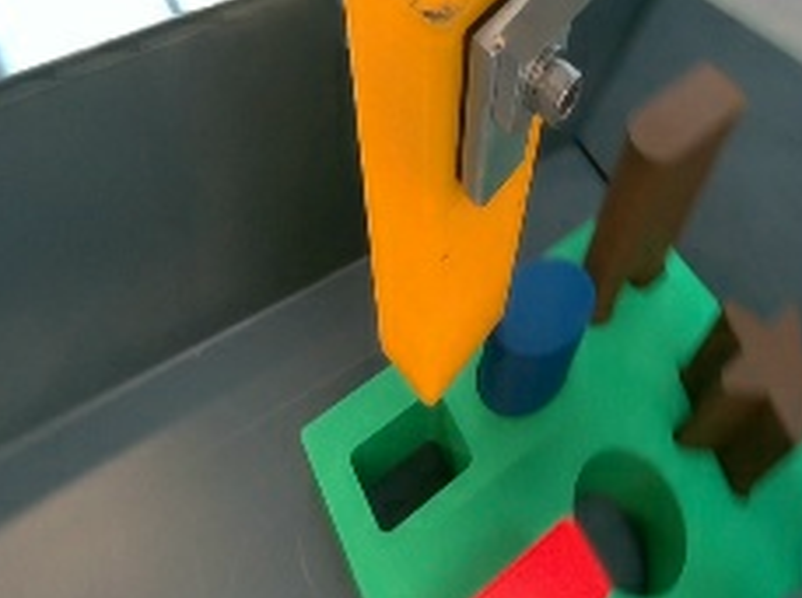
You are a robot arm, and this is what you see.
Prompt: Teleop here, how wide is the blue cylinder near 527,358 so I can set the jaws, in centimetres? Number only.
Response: 3.4

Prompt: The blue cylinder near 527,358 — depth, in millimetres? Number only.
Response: 240

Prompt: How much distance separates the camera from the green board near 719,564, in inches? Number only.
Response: 9.7

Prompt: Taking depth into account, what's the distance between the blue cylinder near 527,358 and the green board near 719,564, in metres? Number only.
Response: 0.114

